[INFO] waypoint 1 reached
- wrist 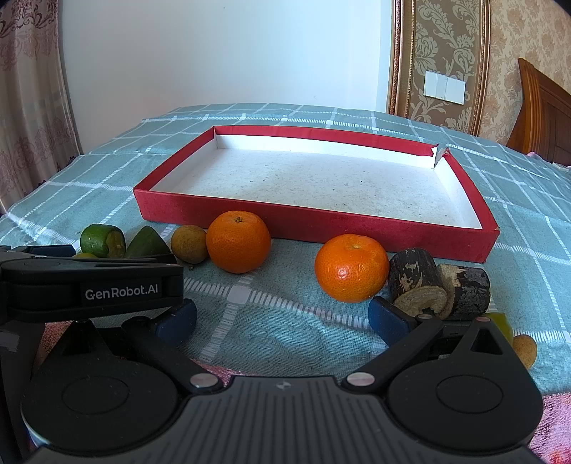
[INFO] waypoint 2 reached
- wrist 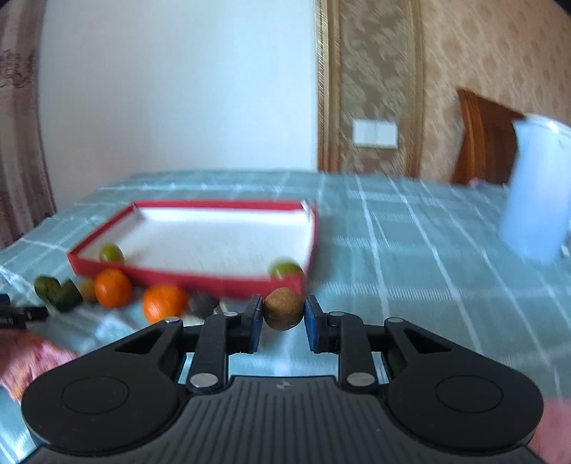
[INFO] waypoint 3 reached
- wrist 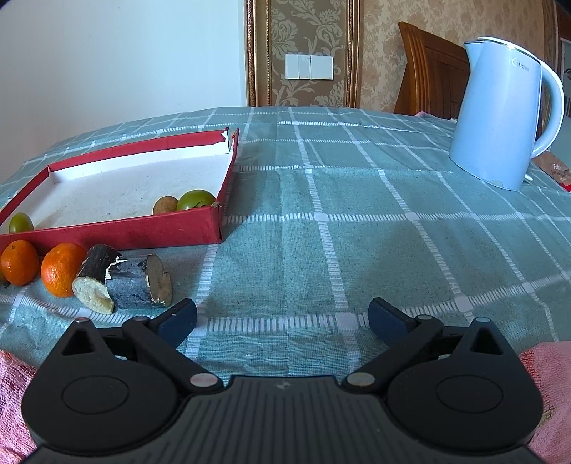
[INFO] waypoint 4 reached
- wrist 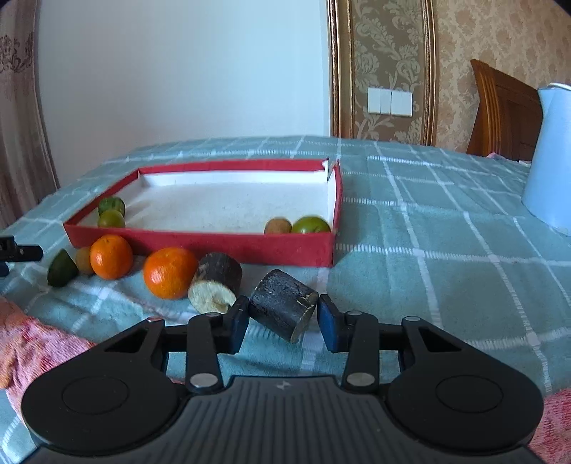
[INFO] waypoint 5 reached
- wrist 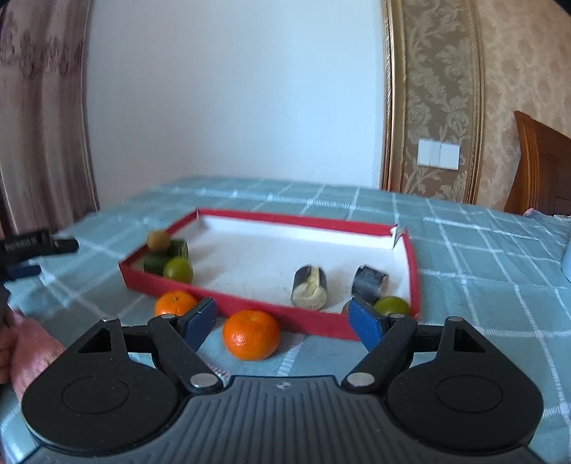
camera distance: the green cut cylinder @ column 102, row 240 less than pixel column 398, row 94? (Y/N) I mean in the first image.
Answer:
Y.
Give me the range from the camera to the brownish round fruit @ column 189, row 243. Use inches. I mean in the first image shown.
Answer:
6.9 inches.
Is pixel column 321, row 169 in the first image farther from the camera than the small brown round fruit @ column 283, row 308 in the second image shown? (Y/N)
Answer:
Y.
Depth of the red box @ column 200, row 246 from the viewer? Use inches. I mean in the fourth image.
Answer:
8.6 inches.
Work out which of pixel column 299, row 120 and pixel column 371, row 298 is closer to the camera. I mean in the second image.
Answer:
Pixel column 371, row 298.
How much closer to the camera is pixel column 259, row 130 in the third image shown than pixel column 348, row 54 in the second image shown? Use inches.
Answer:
12.0 inches.
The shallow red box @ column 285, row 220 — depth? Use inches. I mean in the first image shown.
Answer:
7.5 inches.
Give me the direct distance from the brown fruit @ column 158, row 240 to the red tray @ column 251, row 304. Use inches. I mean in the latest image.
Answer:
5.8 inches.
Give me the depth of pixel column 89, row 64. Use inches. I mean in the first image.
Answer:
25.9 inches.
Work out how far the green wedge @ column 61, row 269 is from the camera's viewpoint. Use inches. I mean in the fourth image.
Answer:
7.9 inches.
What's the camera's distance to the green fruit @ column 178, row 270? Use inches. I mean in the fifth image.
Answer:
10.5 inches.
